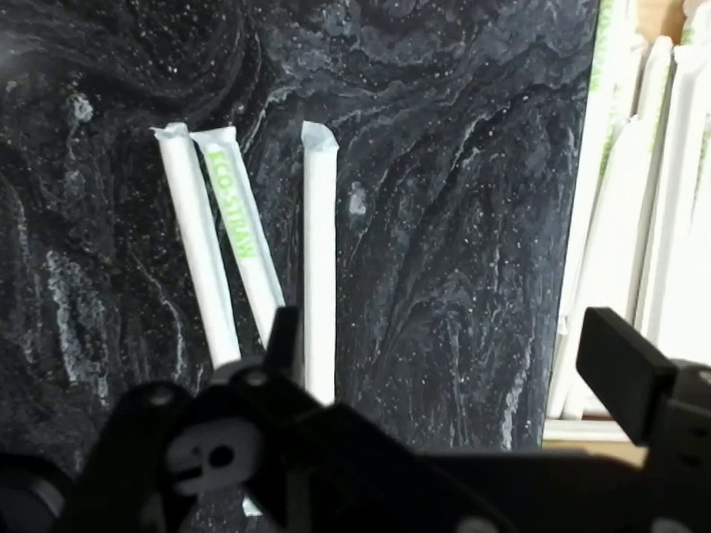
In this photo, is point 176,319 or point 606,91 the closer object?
point 176,319

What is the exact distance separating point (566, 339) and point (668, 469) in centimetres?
34.0

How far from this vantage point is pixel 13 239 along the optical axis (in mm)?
323

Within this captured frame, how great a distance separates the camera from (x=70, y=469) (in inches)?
14.51

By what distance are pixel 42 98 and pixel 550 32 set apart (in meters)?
0.263

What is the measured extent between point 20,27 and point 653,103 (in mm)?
375

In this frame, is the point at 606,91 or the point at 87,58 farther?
the point at 606,91

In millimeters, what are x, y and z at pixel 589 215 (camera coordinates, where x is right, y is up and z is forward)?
(158, 34, 375)

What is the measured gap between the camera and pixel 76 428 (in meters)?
0.357

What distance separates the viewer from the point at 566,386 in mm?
418

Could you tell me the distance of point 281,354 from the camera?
0.128 metres

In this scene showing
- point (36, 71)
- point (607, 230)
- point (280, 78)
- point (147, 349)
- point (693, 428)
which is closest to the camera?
point (693, 428)

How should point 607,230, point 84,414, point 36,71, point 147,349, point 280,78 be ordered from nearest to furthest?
point 280,78 → point 36,71 → point 147,349 → point 84,414 → point 607,230

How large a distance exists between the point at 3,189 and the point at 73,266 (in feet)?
0.197

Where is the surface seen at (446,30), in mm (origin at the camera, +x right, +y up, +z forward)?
(41, 106, 247)

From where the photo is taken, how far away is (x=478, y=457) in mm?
96

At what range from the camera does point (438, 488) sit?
7.7cm

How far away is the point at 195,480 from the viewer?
0.369ft

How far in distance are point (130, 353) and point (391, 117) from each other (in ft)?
0.698

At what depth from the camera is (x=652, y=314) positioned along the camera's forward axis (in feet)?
1.278

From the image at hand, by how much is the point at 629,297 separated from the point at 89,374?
37.4 centimetres

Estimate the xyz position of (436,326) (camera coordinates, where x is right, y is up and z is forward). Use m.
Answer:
(0.043, -0.032, 0.293)

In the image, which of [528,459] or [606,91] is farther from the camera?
[606,91]
